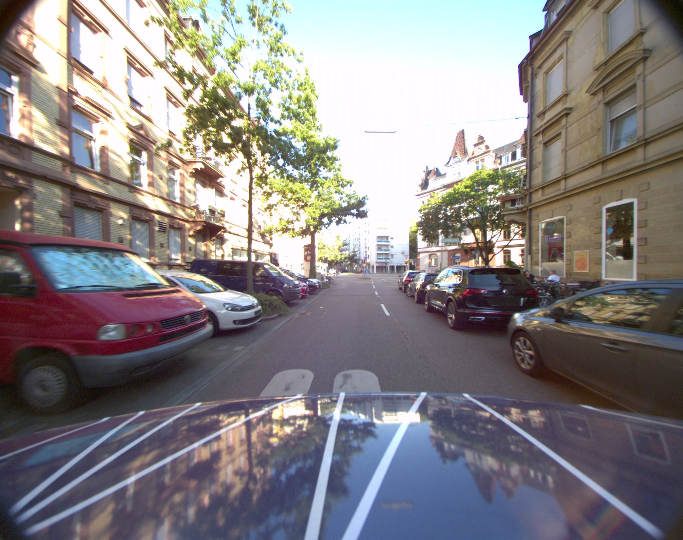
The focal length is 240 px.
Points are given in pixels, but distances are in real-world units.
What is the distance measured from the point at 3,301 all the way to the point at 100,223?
1065 cm

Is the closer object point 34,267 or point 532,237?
point 34,267

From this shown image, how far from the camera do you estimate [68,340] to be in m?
2.41

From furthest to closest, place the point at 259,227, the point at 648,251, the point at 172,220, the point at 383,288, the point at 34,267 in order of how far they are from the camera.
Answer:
the point at 259,227
the point at 383,288
the point at 172,220
the point at 648,251
the point at 34,267

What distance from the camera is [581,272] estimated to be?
32.6 feet

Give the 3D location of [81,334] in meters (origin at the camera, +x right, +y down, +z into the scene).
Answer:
(-2.65, 0.62, 2.43)

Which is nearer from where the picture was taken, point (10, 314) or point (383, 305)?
point (10, 314)

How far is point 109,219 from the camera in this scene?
10.4 metres

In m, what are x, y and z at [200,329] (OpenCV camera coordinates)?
(-2.24, 0.90, 3.78)

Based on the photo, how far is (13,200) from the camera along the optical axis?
7.63 m

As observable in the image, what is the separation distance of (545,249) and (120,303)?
1615cm

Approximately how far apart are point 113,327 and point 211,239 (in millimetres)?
16784

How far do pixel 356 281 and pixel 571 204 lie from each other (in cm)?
2279

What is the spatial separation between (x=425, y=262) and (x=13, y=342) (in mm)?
51290

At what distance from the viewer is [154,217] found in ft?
41.9

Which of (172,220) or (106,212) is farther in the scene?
(172,220)

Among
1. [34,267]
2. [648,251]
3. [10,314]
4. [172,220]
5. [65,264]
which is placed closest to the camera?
[10,314]

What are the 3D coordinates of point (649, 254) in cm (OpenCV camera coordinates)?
(982, -57, 768)

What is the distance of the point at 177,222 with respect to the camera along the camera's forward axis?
14357 mm

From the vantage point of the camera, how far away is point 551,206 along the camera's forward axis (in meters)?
11.4

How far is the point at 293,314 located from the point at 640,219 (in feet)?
40.3

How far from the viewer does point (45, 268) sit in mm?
2737

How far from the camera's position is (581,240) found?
994cm
